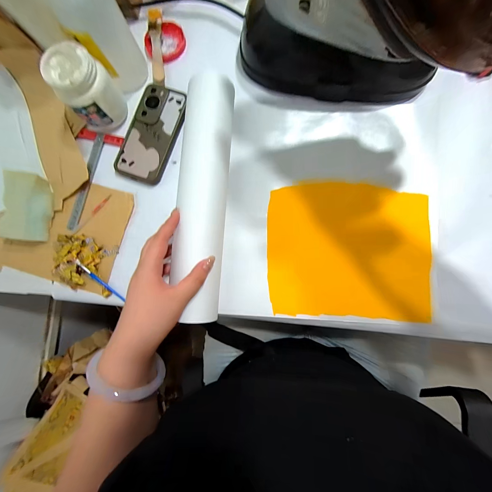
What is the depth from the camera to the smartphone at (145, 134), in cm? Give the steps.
Edge pixels: (171, 88), (134, 180)
True size parallel to the image plane ≈ 16.5 cm
Apparent size = √((171 − 134)² + (180 − 88)²) = 99 px
Focal length ≈ 230 px
Depth = focal length × true size / apparent size = 230 × 16.5 / 99 = 38.3 cm
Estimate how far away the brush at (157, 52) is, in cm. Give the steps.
Edge pixels: (154, 8), (158, 84)
True size parallel to the image plane ≈ 13.1 cm
Apparent size = √((158 − 154)² + (84 − 8)²) = 76 px
Depth = focal length × true size / apparent size = 230 × 13.1 / 76 = 39.6 cm
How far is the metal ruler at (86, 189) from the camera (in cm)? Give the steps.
Edge pixels: (101, 133), (70, 232)
True size parallel to the image plane ≈ 17.3 cm
Apparent size = √((101 − 70)² + (232 − 133)²) = 104 px
Depth = focal length × true size / apparent size = 230 × 17.3 / 104 = 38.3 cm
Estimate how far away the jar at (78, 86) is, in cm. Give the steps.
Edge pixels: (47, 48), (122, 124)
True size parallel to the image plane ≈ 16.1 cm
Apparent size = √((122 − 47)² + (124 − 48)²) = 107 px
Depth = focal length × true size / apparent size = 230 × 16.1 / 107 = 34.6 cm
